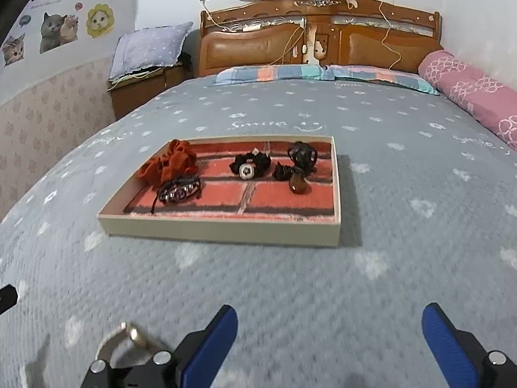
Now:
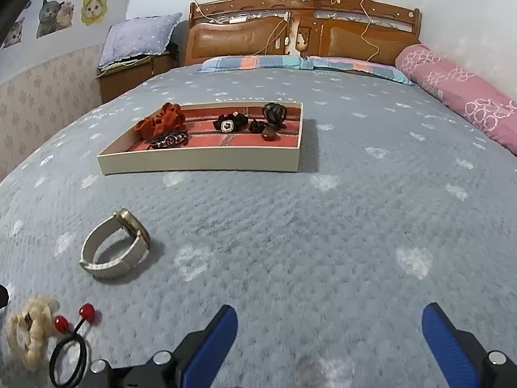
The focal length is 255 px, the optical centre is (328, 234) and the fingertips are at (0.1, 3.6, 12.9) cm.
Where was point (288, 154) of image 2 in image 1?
[326, 230]
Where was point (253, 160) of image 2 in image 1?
[284, 235]
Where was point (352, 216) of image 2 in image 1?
[407, 318]
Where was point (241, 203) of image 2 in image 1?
[275, 302]
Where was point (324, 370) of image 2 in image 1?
out of view
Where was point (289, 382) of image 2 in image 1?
out of view
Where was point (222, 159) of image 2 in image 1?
[245, 232]
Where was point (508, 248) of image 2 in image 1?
out of view
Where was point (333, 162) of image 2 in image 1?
[377, 228]
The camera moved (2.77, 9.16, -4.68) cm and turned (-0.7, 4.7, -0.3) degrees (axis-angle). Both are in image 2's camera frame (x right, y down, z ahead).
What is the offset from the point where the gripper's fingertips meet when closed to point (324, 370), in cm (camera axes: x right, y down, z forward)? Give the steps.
Match in image 1: out of view, so can't triangulate
Depth ~ 14.4 cm
Right of the camera ~ -0.3 cm
Down from the camera ~ 8.6 cm
Offset = (right, down, depth) - fingertips = (-0.3, 8.6, 14.4) - (0.1, 3.6, 12.9) = (-0.4, 5.0, 1.5) cm
Between the fingers? no
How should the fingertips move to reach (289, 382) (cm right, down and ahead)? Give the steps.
Match in image 1: out of view, so can't triangulate
Depth ~ 13.6 cm
Right of the camera ~ -2.4 cm
Down from the camera ~ 9.1 cm
Offset = (right, down, depth) - fingertips = (-2.4, 9.1, 13.6) - (0.1, 3.6, 12.9) = (-2.5, 5.5, 0.7) cm
Between the fingers? no
